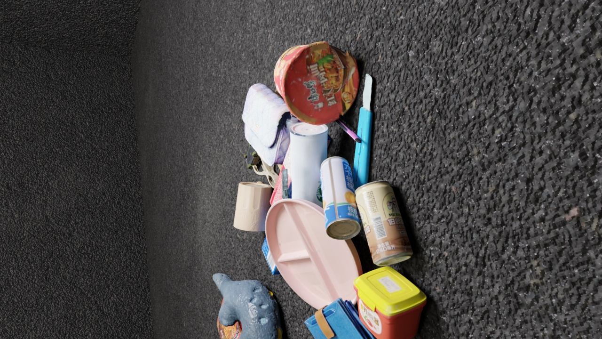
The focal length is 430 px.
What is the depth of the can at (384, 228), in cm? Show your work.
Opposite edges: (370, 182), (394, 263)
Actual size ≈ 12.6 cm
Size in the image = sqrt((394 - 370)^2 + (263 - 182)^2) = 84 px
Distance from the camera = focal length * actual size / size in the image = 430 * 12.6 / 84 = 64.5 cm
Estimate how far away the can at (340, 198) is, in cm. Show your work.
Opposite edges: (331, 156), (344, 240)
Actual size ≈ 13.5 cm
Size in the image = sqrt((344 - 331)^2 + (240 - 156)^2) = 85 px
Distance from the camera = focal length * actual size / size in the image = 430 * 13.5 / 85 = 68.3 cm
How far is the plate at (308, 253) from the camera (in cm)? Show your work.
Opposite edges: (270, 207), (355, 302)
Actual size ≈ 23.0 cm
Size in the image = sqrt((355 - 270)^2 + (302 - 207)^2) = 127 px
Distance from the camera = focal length * actual size / size in the image = 430 * 23.0 / 127 = 77.9 cm
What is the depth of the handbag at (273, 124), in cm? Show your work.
Opposite edges: (267, 86), (268, 165)
Actual size ≈ 17.1 cm
Size in the image = sqrt((268 - 267)^2 + (165 - 86)^2) = 79 px
Distance from the camera = focal length * actual size / size in the image = 430 * 17.1 / 79 = 93.1 cm
